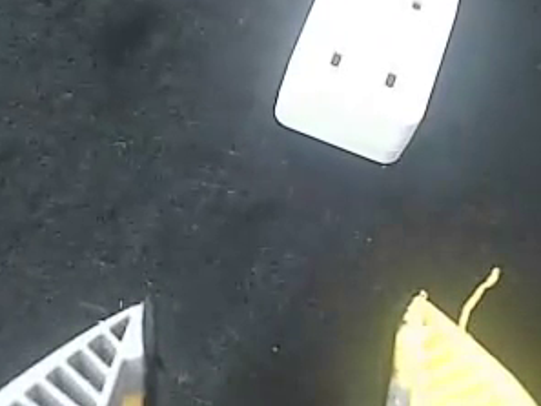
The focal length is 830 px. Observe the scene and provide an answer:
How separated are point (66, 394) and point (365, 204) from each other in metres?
0.09

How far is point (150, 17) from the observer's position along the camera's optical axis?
0.635 ft

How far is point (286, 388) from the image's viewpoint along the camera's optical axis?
168 mm

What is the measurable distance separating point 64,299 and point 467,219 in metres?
0.09

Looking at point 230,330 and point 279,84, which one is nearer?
point 230,330

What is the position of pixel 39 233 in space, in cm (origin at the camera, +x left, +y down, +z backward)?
(4.9, 0.7, -17.3)

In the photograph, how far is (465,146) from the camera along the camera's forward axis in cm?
19.4

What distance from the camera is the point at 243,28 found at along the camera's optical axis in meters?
0.20

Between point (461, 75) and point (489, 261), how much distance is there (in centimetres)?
4.6

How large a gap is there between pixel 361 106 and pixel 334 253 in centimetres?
3.3

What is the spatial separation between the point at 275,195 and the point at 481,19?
7.1 centimetres

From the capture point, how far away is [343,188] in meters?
0.19

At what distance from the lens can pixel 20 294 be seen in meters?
0.17

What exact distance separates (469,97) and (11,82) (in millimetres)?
106

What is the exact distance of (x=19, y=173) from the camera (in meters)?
0.18

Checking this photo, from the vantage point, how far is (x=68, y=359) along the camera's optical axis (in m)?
0.12

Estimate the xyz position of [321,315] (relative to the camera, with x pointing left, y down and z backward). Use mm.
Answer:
(-11, 24, -175)

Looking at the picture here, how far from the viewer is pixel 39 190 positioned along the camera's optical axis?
0.18 m

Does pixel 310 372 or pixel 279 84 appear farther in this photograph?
pixel 279 84

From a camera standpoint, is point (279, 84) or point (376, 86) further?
point (279, 84)

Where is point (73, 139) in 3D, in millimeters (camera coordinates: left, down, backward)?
(43, -14, -181)
